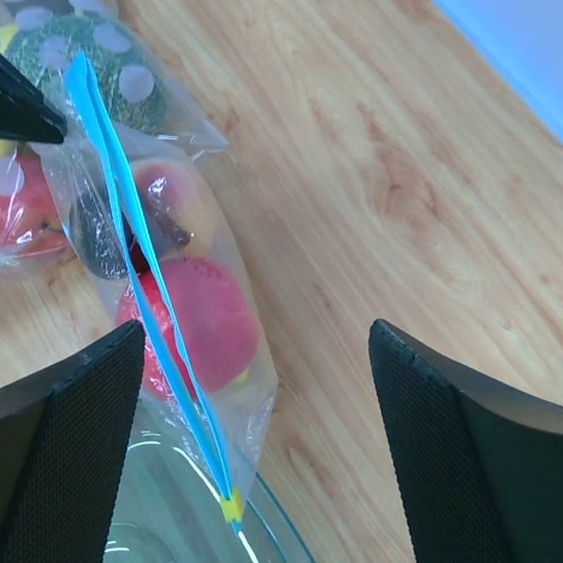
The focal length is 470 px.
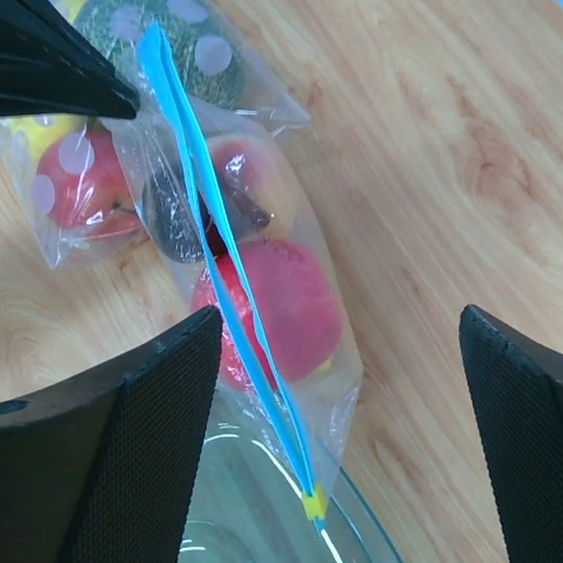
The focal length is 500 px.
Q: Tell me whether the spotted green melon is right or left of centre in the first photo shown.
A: left
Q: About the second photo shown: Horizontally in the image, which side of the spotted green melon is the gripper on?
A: right
